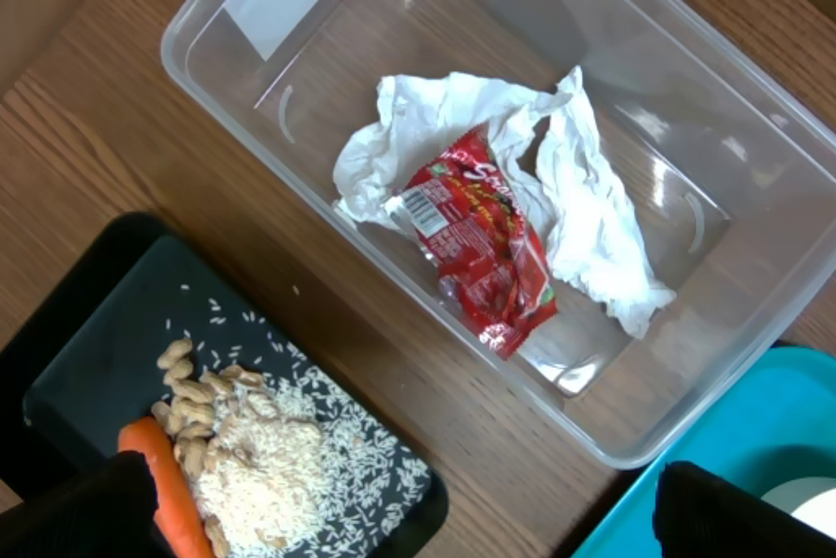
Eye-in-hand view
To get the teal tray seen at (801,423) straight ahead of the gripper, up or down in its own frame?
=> Down
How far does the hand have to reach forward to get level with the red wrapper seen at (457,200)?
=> 0.219m
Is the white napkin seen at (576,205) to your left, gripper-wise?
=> No
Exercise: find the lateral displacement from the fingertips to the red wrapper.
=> Right 0.028m
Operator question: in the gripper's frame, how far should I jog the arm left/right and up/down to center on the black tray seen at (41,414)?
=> Left 0.251m; down 0.160m
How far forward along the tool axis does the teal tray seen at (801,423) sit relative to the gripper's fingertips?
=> 0.193m
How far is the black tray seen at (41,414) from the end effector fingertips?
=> 0.368m
